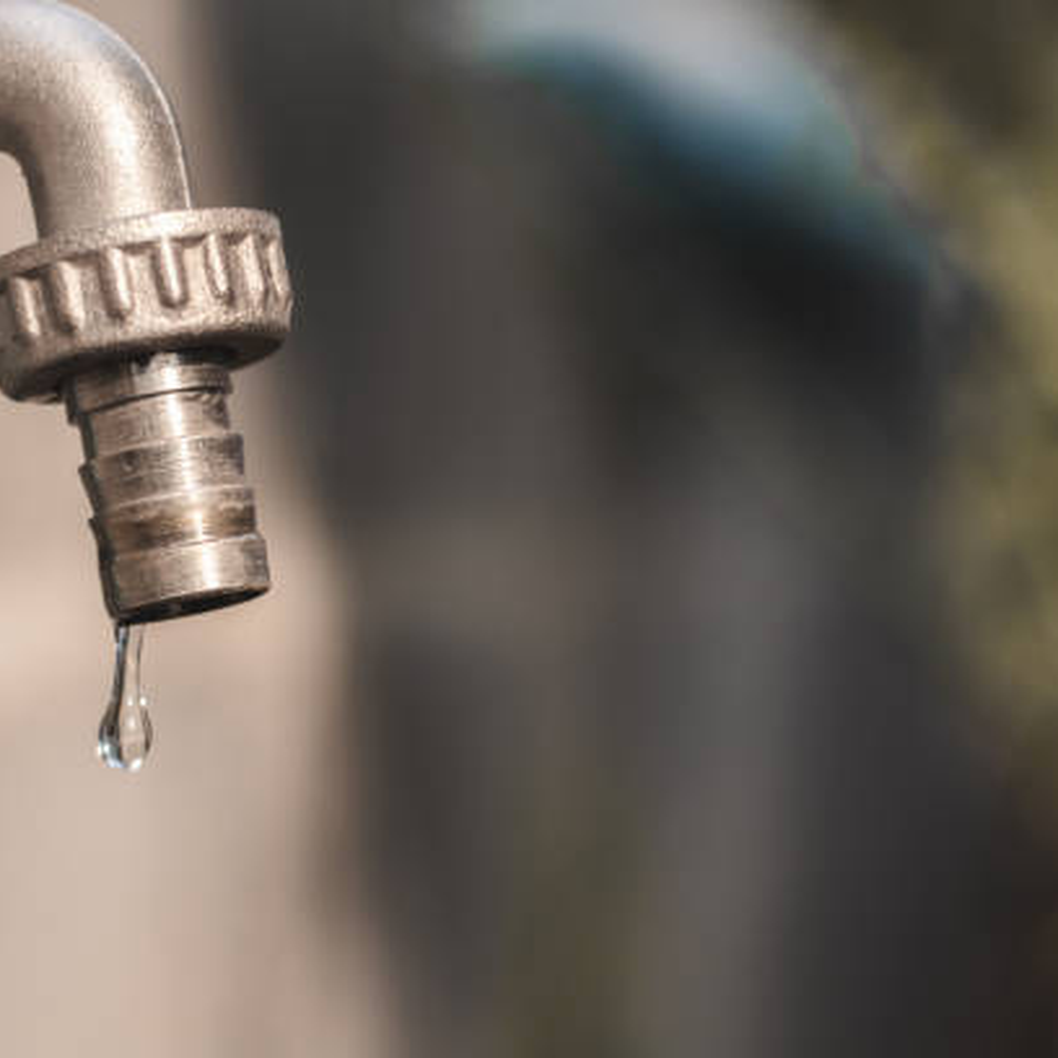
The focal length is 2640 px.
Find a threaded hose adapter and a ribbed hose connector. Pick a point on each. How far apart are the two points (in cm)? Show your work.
Threaded hose adapter: at (151, 387), depth ≈ 25.5 cm
Ribbed hose connector: at (167, 488), depth ≈ 25.5 cm
Gap in the image plane ≈ 1.0 cm
Depth gap = 25.5 - 25.5 = 0.0 cm
Distance = √(gap in the image plane² + depth gap²) = √(1.0² + 0.0²) = 1.0 cm
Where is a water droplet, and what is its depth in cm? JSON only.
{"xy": [128, 706], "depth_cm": 29.2}
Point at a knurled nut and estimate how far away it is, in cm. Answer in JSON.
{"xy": [133, 296], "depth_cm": 24.9}
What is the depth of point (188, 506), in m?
0.25
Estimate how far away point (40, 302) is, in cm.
25.2
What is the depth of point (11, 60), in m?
0.26
